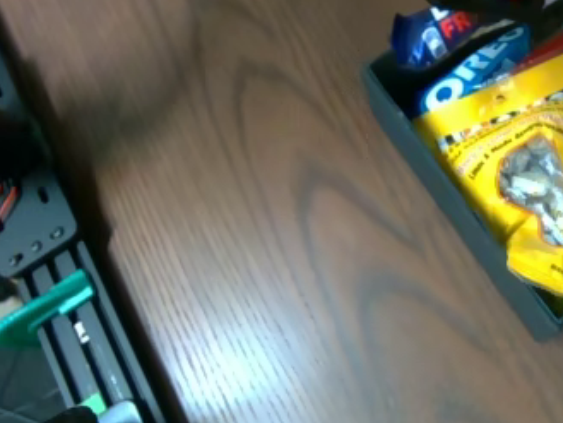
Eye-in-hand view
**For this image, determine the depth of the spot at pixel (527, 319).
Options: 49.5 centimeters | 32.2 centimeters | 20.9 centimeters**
32.2 centimeters

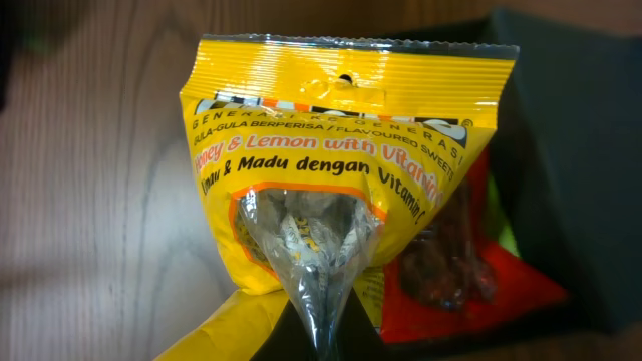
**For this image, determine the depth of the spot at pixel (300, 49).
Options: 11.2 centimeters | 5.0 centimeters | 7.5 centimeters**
11.2 centimeters

